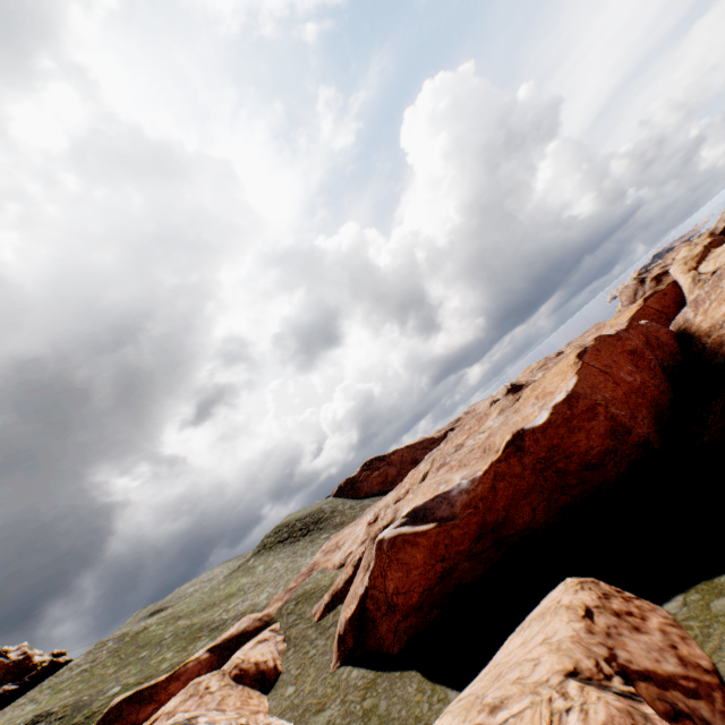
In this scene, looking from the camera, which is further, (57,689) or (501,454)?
(57,689)

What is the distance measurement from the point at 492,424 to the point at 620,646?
25091 millimetres

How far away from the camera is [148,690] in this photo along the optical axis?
2566 centimetres

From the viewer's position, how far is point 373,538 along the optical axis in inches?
1007

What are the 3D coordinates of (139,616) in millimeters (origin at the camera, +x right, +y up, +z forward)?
(-45479, -51959, 74062)

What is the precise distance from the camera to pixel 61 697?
36.4 meters

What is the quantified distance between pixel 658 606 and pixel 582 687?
7.91 metres

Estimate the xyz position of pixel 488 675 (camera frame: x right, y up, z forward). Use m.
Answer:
(4.67, -11.58, 13.40)

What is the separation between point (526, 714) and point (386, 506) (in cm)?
2576

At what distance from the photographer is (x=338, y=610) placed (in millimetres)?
27953

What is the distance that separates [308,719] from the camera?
18734mm

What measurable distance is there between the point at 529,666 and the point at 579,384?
18.0 meters

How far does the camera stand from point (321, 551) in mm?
43500

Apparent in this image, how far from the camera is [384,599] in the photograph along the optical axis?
2155 centimetres

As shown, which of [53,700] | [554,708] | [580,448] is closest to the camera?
[554,708]

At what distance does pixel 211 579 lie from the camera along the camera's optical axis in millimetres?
76188

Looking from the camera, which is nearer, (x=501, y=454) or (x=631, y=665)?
(x=631, y=665)

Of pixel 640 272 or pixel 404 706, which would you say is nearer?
pixel 404 706

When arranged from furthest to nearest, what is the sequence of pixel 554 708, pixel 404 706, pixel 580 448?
pixel 580 448, pixel 404 706, pixel 554 708

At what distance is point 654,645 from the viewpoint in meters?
12.1

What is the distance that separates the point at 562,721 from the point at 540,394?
22.3 m

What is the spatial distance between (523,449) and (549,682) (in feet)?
47.9

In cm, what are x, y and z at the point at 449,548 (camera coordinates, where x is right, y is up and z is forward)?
(524, -1128, 2194)
